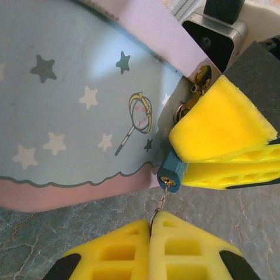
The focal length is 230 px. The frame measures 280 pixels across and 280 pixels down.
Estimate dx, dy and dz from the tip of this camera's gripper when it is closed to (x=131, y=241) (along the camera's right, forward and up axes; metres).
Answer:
(-0.007, -0.022, 0.003)

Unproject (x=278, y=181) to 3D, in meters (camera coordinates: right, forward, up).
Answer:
(0.080, 0.129, -0.024)

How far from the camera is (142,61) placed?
0.079 metres

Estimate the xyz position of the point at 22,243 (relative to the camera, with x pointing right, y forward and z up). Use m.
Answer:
(-0.074, 0.145, -0.065)

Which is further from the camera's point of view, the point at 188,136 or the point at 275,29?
the point at 275,29

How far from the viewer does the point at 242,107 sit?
0.300ft

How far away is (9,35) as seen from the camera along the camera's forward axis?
57mm

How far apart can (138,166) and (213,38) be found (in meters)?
0.109

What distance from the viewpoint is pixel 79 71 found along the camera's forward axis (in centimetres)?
6.0

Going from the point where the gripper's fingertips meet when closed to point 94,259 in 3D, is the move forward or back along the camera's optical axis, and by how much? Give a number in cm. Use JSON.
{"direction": "back", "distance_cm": 3.1}

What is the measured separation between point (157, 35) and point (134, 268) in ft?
0.230

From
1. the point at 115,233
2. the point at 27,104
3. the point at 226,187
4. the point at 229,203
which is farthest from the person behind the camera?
the point at 229,203

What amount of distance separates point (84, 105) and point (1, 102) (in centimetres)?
2.0

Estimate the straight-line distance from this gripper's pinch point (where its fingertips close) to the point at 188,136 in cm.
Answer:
4.0

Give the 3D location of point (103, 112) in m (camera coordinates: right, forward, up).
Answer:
(-0.011, 0.071, 0.009)

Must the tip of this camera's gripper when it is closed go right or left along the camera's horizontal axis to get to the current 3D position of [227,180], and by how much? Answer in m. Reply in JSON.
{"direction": "right", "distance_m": 0.042}

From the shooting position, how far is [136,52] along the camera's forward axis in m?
0.075

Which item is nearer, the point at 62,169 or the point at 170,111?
the point at 62,169

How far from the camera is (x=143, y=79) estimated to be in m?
0.083

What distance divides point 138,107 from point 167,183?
3.7cm

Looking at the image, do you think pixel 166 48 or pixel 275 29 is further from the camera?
pixel 275 29

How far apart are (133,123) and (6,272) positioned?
0.120 m

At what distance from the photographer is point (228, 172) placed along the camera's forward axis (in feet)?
0.354

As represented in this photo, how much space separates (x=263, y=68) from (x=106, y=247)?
99mm

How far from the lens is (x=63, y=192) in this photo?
0.217 ft

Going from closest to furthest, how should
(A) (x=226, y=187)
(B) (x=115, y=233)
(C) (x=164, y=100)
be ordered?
(B) (x=115, y=233) → (C) (x=164, y=100) → (A) (x=226, y=187)

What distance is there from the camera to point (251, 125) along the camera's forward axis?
0.088m
